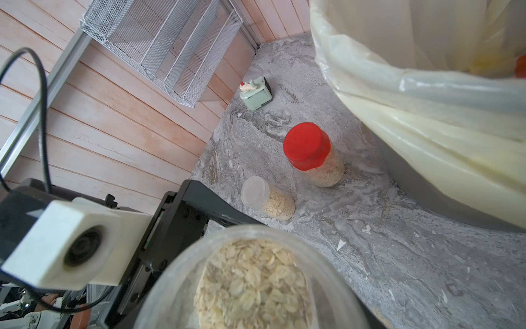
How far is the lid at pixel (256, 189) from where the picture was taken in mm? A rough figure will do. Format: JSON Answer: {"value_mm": 326}
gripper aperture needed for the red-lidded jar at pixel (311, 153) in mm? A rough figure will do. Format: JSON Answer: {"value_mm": 64}
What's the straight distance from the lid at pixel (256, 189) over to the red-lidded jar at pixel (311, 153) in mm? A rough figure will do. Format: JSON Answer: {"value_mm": 112}
